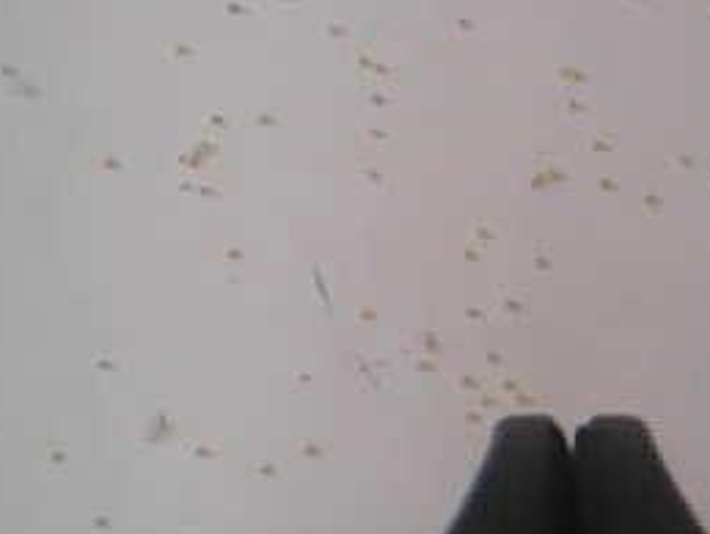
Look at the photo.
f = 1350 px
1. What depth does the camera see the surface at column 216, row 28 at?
9.1 in
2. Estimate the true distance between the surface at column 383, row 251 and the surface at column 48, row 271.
2.3 in
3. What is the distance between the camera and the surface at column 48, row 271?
9.4 in
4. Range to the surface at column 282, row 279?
9.1 in
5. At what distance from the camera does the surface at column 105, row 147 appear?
9.3 in
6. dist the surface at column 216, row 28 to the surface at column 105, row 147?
1.1 in
